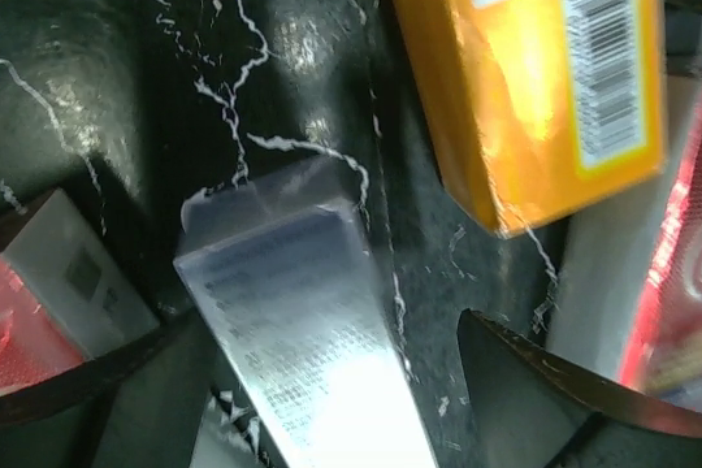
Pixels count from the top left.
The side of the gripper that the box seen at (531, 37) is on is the right.
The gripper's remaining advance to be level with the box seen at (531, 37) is 2.4 cm.
